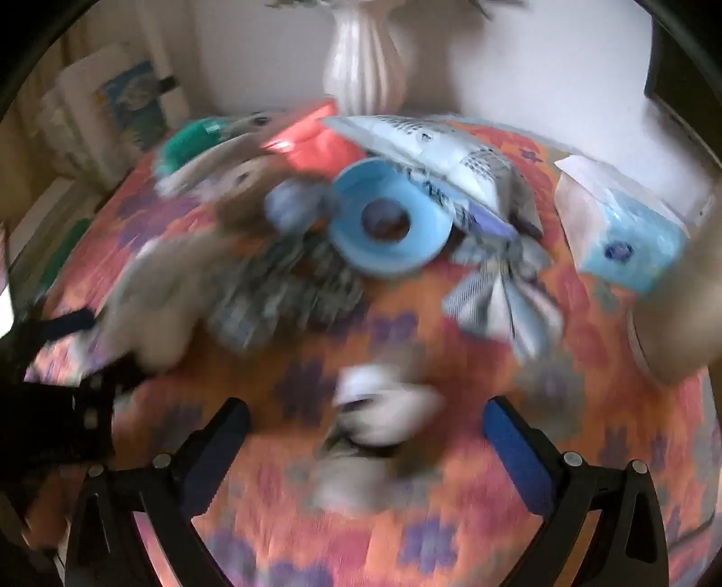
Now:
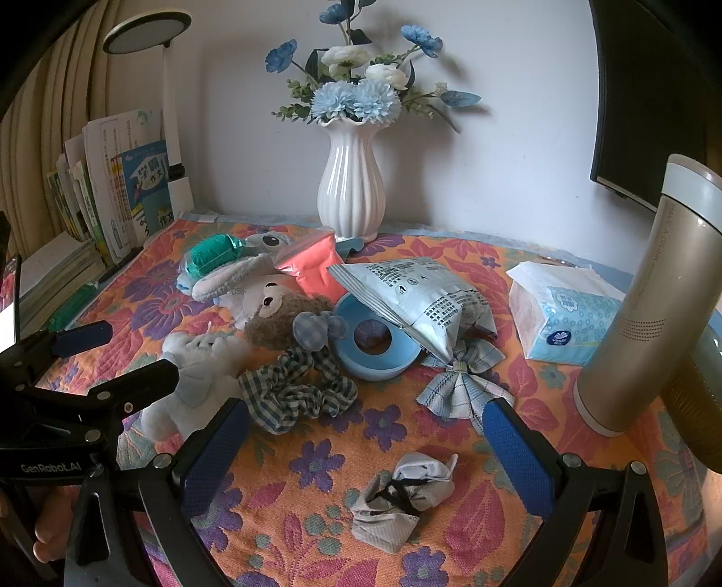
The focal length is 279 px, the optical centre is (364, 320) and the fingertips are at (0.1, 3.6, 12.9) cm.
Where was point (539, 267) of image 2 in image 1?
[593, 164]
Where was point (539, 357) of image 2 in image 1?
[593, 271]
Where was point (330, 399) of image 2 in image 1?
[325, 302]
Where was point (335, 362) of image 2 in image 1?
[333, 252]
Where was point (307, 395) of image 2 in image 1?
[293, 295]
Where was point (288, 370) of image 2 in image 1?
[269, 262]
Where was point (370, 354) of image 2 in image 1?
[381, 244]
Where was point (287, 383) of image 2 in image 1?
[266, 279]
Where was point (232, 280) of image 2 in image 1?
[206, 166]
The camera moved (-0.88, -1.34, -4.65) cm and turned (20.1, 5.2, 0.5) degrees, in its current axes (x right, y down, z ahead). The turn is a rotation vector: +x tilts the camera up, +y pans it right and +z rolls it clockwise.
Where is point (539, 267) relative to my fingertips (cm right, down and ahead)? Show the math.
Same point in image 1: (593, 164)
Lens distortion: too large to triangulate
Estimated depth ≈ 22.4 cm
Right of the camera ≈ 16.6 cm
Down from the camera ≈ -5.1 cm
Offset = (right, down, depth) - fingertips = (16.6, -5.1, 22.4) - (0.1, 3.6, 12.9) = (16.5, -8.7, 9.5) cm
Between the fingers? no
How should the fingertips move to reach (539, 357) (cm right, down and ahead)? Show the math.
Same point in image 1: (593, 271)
Lens distortion: too large to triangulate
Estimated depth ≈ 19.7 cm
Right of the camera ≈ 14.6 cm
Down from the camera ≈ 3.1 cm
Offset = (right, down, depth) - fingertips = (14.6, 3.1, 19.7) - (0.1, 3.6, 12.9) = (14.5, -0.5, 6.8) cm
Between the fingers? no
